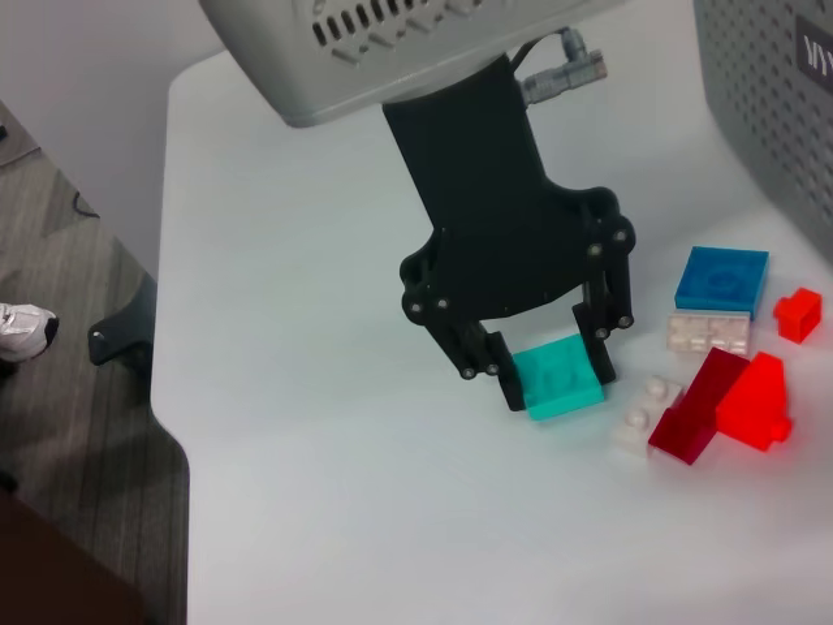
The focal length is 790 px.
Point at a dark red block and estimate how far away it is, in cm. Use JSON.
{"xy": [696, 406], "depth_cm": 30.3}
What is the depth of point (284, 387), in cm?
39.6
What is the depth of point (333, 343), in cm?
40.5
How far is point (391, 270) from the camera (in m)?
0.425
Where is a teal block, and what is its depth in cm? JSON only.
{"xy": [562, 376], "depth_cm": 33.3}
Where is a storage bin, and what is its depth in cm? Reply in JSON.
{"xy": [768, 106], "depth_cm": 32.3}
